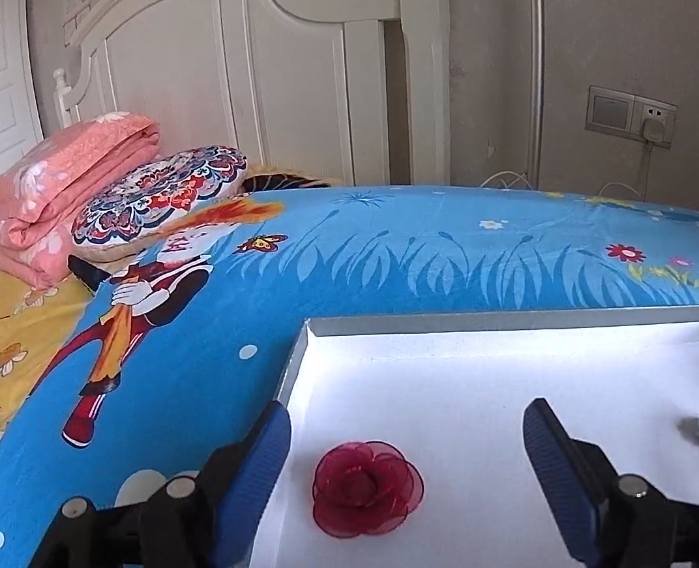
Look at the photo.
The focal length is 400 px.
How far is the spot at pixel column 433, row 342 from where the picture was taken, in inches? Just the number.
8.5
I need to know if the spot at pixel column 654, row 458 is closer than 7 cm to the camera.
nope
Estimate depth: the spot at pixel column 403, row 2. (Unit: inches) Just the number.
23.0
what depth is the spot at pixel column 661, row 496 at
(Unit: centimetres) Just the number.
5.5
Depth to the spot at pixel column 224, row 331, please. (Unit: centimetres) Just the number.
27.5
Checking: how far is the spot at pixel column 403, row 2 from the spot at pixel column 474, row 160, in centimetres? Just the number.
34.8
